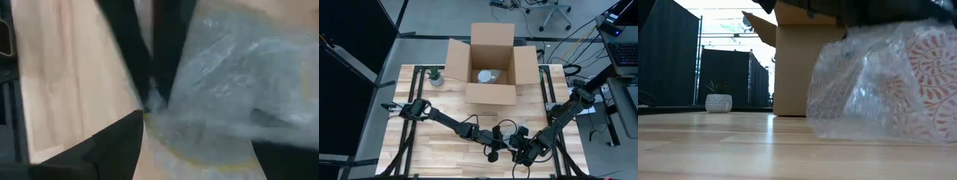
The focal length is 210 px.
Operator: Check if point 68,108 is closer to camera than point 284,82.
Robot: No
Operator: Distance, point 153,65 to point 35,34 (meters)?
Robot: ~0.229 m
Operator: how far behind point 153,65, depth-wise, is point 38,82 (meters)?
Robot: ~0.156 m
